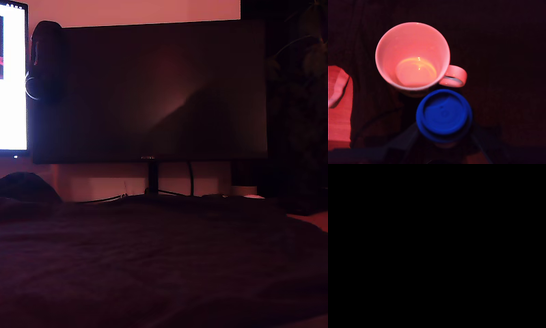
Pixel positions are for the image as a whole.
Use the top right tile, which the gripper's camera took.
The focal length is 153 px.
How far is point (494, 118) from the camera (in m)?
0.245
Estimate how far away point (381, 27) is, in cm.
25.1
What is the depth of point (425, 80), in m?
0.239
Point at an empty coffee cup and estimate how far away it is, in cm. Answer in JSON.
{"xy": [412, 56], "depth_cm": 23.4}
